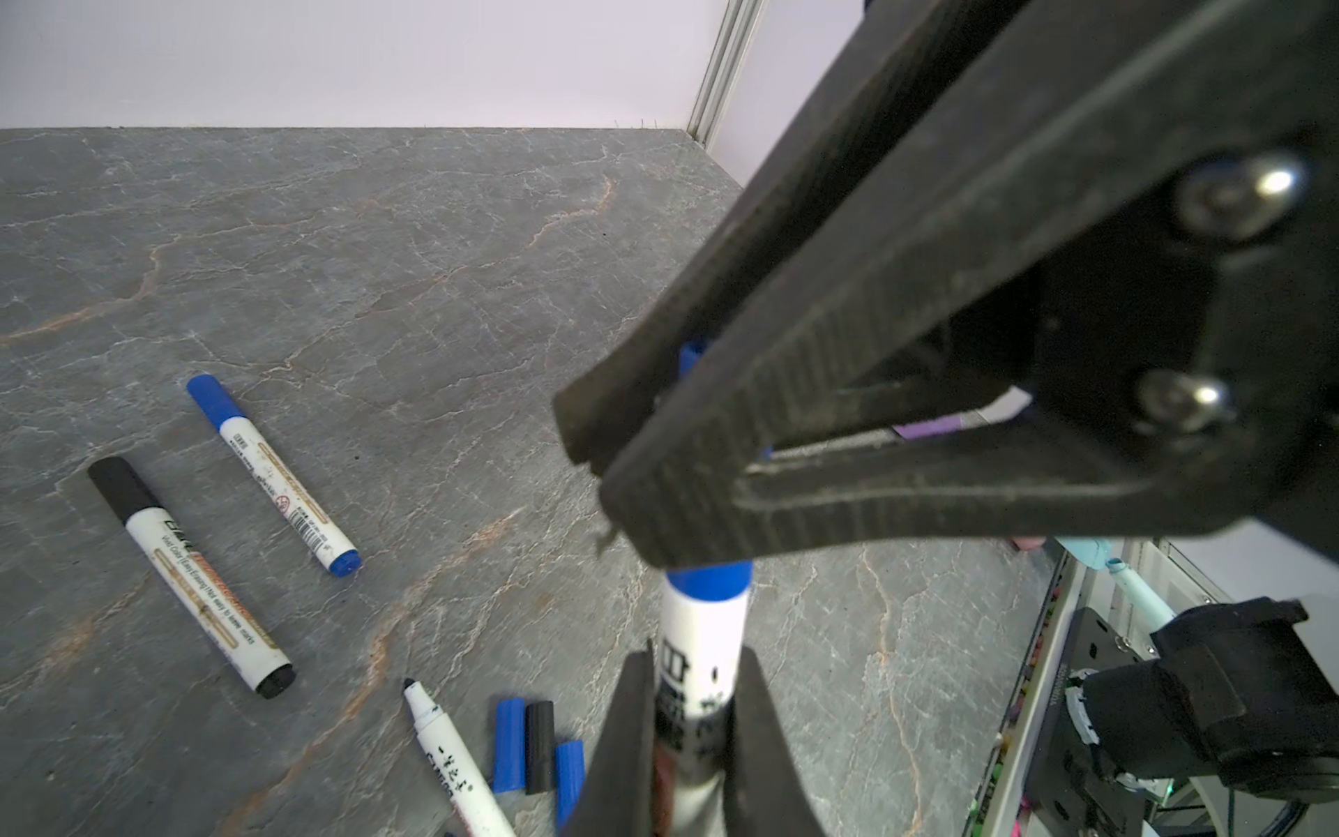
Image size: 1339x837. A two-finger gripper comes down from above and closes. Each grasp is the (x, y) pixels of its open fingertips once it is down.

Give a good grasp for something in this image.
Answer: [[232, 496], [308, 457]]

